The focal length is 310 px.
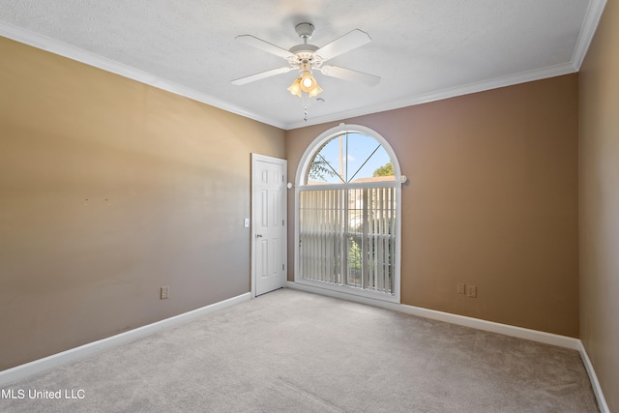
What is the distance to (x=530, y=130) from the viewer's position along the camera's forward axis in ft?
9.70

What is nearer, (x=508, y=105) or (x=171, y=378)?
(x=171, y=378)

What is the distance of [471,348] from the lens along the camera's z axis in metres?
2.77

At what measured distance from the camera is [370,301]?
3.99 metres

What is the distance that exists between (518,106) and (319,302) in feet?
10.4

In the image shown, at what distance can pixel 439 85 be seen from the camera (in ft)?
10.7

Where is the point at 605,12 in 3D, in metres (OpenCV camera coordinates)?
(1.78, -1.17, 1.84)

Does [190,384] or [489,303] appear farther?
[489,303]

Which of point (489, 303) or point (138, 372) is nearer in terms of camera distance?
point (138, 372)

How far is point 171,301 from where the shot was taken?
10.8ft

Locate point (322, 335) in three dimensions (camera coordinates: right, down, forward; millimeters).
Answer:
(130, 1285, 3059)

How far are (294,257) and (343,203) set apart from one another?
119cm

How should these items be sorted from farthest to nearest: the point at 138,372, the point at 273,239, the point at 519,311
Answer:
the point at 273,239 > the point at 519,311 > the point at 138,372

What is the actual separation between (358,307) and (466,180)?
199 cm

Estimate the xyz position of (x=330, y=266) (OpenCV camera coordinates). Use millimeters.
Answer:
(301, 867, 4426)

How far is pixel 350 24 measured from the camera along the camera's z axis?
2.16 m

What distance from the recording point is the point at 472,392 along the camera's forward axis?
2129 mm

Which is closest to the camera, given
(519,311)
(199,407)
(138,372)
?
(199,407)

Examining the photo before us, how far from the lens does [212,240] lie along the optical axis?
3.71 m

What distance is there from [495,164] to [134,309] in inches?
152

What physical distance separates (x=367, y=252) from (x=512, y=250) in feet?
5.34

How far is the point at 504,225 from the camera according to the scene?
3.08m

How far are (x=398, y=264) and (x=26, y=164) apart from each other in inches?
145
